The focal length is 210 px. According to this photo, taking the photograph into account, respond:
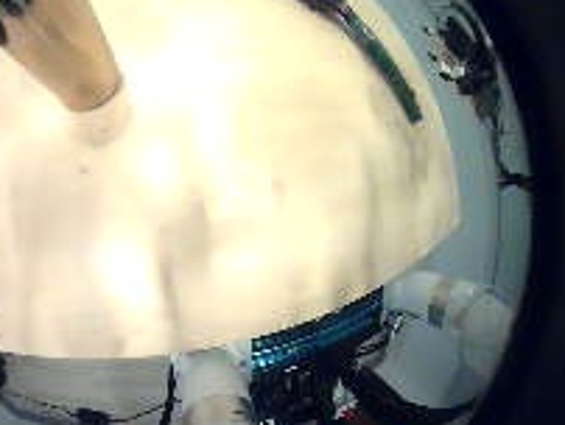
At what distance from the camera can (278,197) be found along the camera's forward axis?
316 mm

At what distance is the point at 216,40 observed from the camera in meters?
0.284

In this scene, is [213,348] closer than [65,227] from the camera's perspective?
No

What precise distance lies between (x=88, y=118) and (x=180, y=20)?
9.46 inches

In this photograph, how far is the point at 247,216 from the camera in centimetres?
29.4

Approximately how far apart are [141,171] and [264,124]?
0.625 feet

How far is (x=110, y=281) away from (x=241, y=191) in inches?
8.71

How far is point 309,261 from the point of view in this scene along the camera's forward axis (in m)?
0.341

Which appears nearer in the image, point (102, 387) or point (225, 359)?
point (225, 359)

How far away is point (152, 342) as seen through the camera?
233 millimetres

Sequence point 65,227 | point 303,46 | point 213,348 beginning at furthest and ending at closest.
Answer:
point 303,46 → point 213,348 → point 65,227

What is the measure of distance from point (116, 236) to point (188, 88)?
24.0cm

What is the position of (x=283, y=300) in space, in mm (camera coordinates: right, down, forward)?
(11, 128, 324)

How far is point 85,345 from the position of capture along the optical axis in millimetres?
181

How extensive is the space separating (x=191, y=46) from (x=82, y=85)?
7.52 inches

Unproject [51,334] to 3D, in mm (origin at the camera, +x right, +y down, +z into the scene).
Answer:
(-307, 206, 151)

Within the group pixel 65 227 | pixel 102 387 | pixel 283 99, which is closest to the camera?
pixel 65 227

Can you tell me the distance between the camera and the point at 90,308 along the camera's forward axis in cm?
18.8

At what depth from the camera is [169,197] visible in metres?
0.243

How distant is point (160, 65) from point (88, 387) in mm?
1565

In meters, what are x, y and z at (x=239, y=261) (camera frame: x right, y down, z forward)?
(-0.055, 0.067, 0.288)

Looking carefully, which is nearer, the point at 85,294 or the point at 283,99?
the point at 85,294

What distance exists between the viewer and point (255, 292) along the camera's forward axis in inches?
11.88
